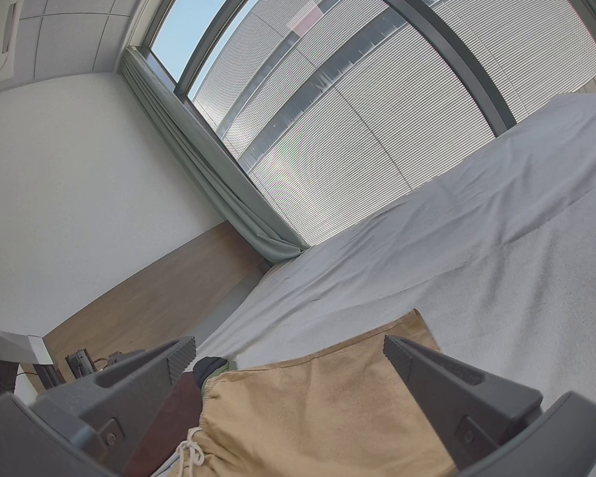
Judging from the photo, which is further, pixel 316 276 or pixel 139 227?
pixel 139 227

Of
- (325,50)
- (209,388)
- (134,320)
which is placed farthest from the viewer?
(325,50)

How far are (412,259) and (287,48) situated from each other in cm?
128.9

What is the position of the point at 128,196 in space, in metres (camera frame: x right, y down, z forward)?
(-1.024, -0.253, 0.980)

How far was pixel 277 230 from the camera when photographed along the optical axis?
1.300 metres

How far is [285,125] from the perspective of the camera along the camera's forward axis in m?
1.114

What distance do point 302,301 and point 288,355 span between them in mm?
217

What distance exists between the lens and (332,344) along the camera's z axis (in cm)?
36.6

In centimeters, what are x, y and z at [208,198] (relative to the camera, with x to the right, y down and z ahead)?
(-64.6, -28.6, 136.7)

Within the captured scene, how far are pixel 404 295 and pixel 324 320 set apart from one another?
0.194 m

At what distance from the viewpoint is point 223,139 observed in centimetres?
132.7

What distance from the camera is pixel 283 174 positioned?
4.058 feet

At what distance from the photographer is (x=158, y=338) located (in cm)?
77.6

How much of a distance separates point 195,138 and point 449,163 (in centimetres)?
151.2

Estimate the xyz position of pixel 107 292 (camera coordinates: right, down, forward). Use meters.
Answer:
(-0.896, 0.261, 0.708)

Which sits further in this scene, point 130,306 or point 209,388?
point 130,306

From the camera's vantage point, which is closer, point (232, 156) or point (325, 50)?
point (325, 50)

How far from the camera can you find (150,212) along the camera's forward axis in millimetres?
1050

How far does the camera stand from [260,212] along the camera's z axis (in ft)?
4.188

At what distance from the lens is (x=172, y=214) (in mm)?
1145

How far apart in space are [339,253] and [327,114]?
75.1 cm

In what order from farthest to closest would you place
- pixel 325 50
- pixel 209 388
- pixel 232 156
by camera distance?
pixel 232 156 → pixel 325 50 → pixel 209 388

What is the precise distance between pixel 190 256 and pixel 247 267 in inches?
14.91
